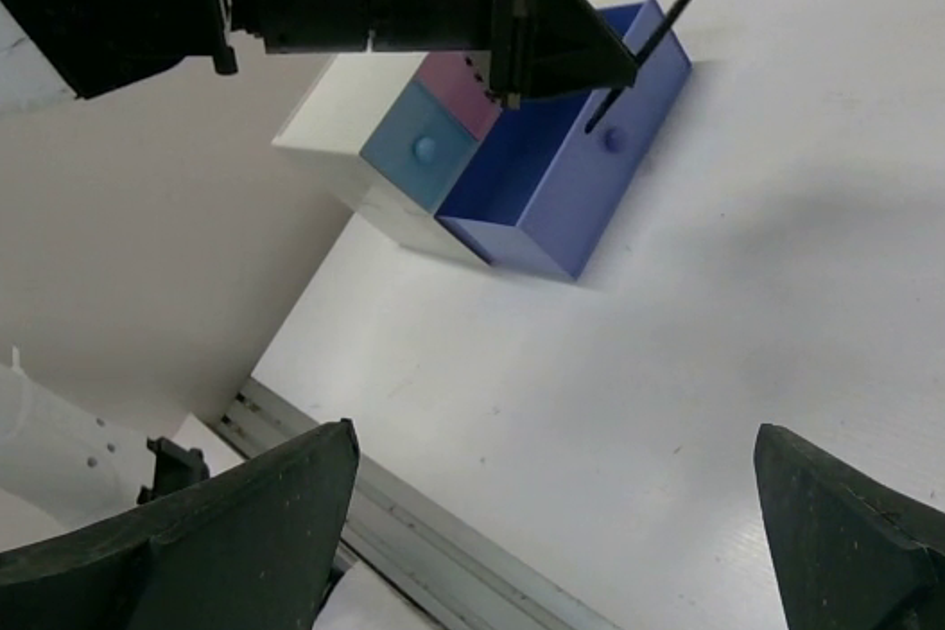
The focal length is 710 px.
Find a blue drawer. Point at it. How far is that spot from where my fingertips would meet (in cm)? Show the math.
Where the fingertips would meet: at (551, 440), depth ≈ 14.9 cm
Blue drawer: at (416, 148), depth ≈ 54.2 cm
Forward = object depth - fingertip depth = 54.2 - 14.9 = 39.3 cm
Right of the fingertips ≈ -11.9 cm
Down from the fingertips ≈ -17.5 cm
Straight-line distance = sqrt(forward^2 + right^2 + down^2) = sqrt(39.3^2 + (-11.9)^2 + (-17.5)^2) = 44.6 cm
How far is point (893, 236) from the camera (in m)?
0.42
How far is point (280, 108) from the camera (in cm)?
81.0
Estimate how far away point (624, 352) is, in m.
0.50
